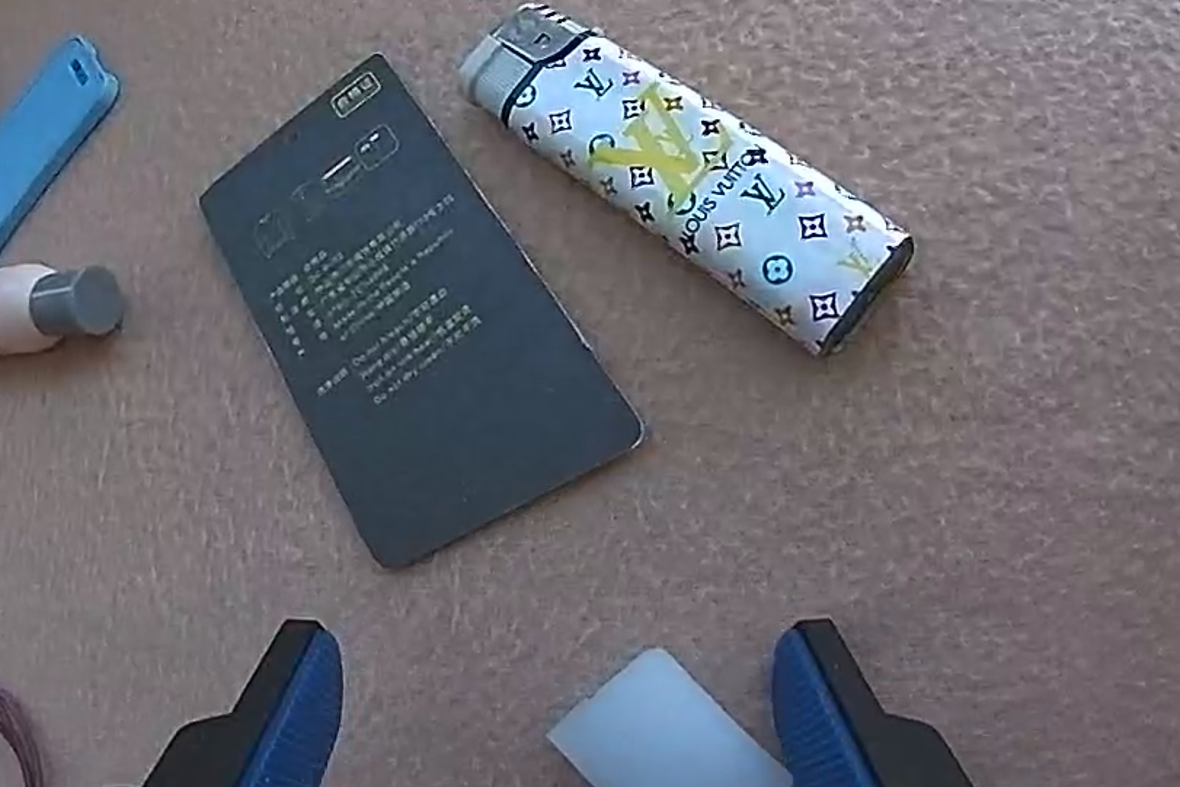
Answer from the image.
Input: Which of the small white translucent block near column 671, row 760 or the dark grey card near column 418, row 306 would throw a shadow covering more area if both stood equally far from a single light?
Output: the dark grey card
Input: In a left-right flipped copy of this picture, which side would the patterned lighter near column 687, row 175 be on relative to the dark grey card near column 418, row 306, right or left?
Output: left
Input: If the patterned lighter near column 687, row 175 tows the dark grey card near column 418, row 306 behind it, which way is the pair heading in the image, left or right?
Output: right
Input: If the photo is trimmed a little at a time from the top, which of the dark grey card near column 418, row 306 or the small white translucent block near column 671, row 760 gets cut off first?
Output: the dark grey card
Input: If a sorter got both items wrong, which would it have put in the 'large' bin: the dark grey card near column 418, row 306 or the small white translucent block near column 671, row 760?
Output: the small white translucent block
